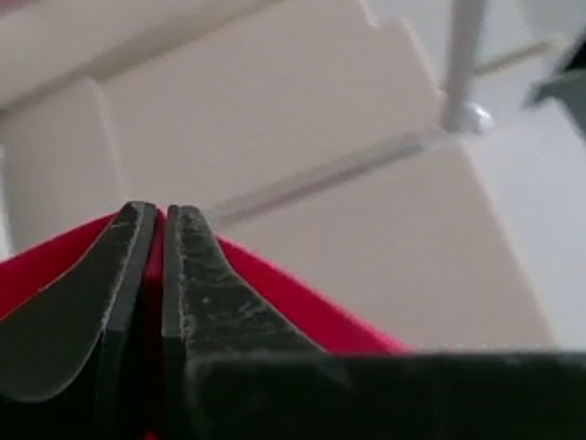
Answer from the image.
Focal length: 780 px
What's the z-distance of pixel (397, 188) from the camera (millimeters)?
Estimated at 862 millimeters.
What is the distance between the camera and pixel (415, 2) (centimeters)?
The depth is 116.2 centimeters.
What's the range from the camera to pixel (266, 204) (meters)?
I'd estimate 0.744 meters.
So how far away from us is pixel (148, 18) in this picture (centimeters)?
It's roughly 86.8 centimeters from the lens.
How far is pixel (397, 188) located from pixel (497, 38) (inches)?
29.6 inches
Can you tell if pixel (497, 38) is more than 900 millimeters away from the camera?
Yes
